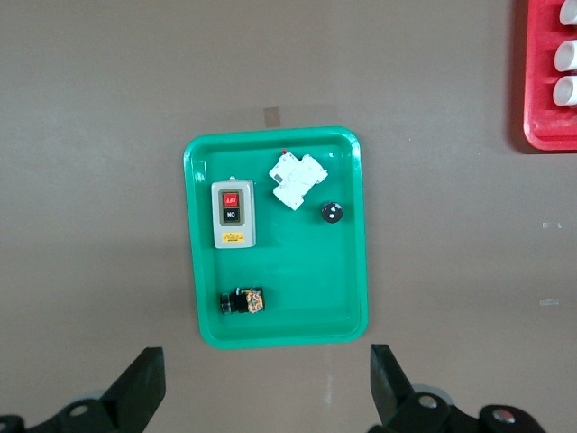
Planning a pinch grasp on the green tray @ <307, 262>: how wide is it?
Roughly 0.259 meters.
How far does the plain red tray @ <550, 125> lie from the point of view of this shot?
It's 0.539 meters away.
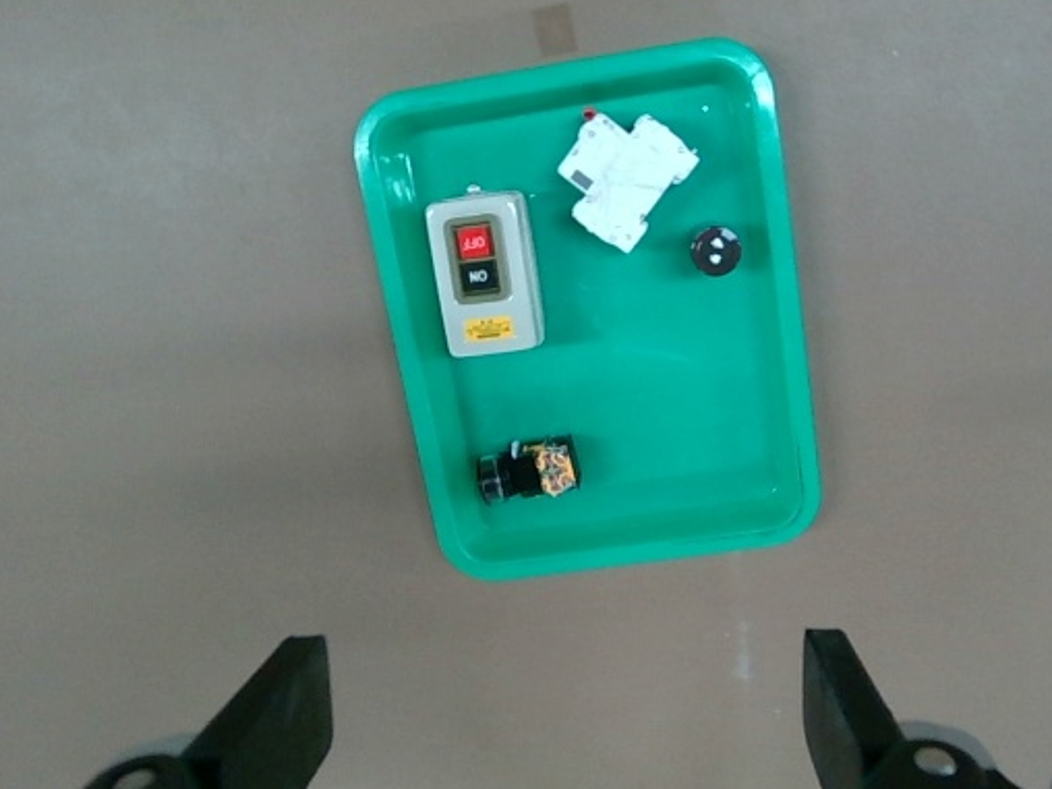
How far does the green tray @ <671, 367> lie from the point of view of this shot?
It's 0.550 meters away.
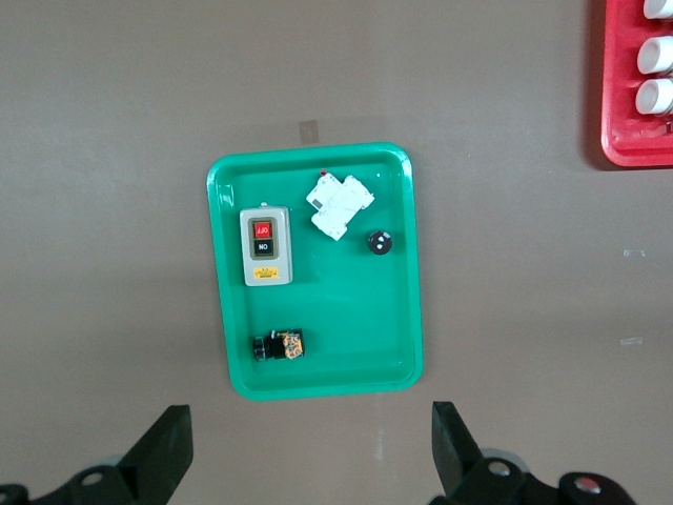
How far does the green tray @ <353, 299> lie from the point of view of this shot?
It's 0.566 meters away.
